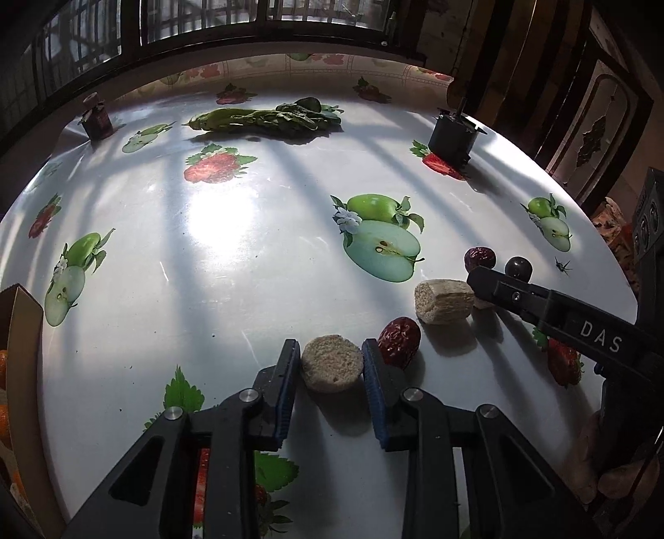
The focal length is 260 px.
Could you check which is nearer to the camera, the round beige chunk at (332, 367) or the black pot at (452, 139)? round beige chunk
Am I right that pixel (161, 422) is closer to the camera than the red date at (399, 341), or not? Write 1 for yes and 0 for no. 1
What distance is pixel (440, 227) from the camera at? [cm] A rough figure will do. 20
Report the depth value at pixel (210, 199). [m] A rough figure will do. 0.19
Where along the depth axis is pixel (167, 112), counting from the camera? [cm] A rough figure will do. 32
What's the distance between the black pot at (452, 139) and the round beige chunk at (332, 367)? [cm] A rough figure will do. 30
